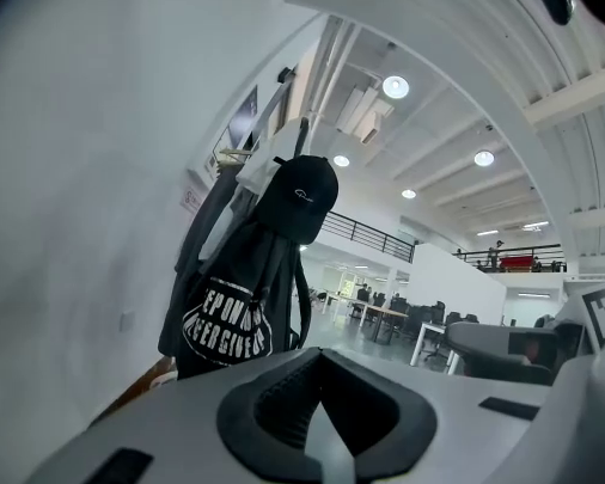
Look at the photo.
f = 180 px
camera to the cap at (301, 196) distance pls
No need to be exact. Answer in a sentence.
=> In this image, the depth of the cap at (301, 196) is roughly 0.4 m.
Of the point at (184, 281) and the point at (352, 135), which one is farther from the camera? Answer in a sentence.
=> Of the point at (352, 135) and the point at (184, 281), the one farther from the camera is the point at (352, 135).
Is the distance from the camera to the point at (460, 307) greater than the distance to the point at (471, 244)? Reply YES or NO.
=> NO
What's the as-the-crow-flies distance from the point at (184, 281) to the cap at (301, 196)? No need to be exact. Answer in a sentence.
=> The actual distance between the point at (184, 281) and the cap at (301, 196) is close to 0.6 m.
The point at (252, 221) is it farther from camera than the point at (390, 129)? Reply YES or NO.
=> NO
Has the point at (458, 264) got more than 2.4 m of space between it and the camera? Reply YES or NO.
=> YES
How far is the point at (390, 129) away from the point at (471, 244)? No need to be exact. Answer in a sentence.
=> Measured in 3D, the distance from the point at (390, 129) to the point at (471, 244) is 6.3 m.
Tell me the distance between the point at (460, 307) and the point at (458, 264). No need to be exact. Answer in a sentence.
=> The vector from the point at (460, 307) to the point at (458, 264) has a length of 1.4 m.
